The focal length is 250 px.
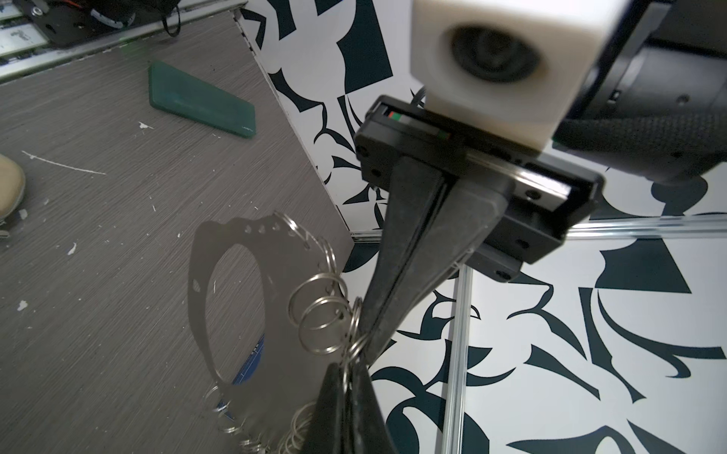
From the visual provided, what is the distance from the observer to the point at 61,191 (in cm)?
34.5

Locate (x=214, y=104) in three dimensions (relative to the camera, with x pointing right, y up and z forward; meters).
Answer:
(-0.264, 0.233, 0.505)

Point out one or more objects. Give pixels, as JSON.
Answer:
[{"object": "flat dark loop plate", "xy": [275, 258]}]

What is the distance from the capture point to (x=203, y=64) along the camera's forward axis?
1.686 feet

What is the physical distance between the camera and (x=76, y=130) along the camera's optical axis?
359 millimetres

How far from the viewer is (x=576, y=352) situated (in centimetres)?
50.4

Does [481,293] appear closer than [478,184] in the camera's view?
No

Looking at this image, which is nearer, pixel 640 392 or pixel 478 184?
pixel 478 184

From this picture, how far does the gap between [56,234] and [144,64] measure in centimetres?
28.7

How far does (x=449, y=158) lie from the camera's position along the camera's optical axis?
106 mm

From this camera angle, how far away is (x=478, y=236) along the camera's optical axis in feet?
0.320

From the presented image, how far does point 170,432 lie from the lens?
1.447ft

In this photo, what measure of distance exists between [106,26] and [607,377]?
996 mm

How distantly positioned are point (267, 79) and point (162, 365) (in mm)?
641

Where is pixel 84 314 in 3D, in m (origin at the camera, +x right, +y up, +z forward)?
(-0.369, -0.111, 0.357)

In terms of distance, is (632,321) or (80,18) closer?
(80,18)

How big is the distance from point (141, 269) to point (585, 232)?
3.194ft

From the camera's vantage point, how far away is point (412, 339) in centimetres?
66.3
